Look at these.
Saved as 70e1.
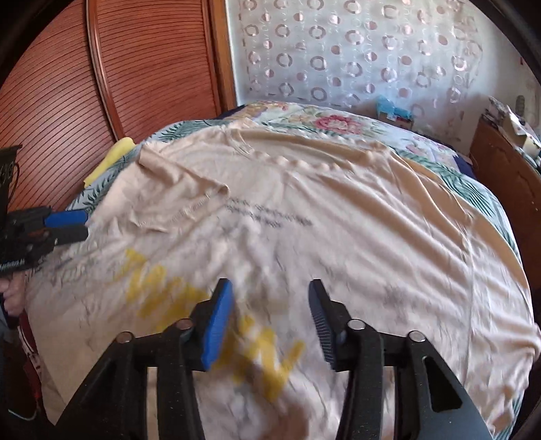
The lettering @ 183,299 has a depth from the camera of 157 mm.
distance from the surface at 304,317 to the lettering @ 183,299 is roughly 99 mm
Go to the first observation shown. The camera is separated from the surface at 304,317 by 147 mm.
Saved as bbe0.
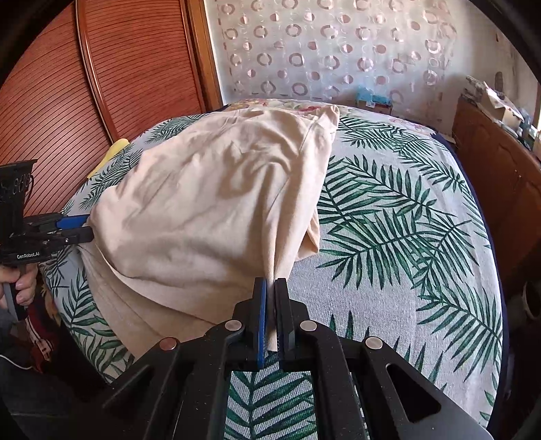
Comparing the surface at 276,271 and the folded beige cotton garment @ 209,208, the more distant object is the folded beige cotton garment @ 209,208.
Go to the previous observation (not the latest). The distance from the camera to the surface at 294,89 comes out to 1728 mm.
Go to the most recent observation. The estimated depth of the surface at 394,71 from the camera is 1251 mm.
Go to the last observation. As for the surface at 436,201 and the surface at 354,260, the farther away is the surface at 436,201.
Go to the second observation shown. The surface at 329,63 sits 1457 mm from the camera.
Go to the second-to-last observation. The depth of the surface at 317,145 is 299 mm.
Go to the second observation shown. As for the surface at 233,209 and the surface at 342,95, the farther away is the surface at 342,95.
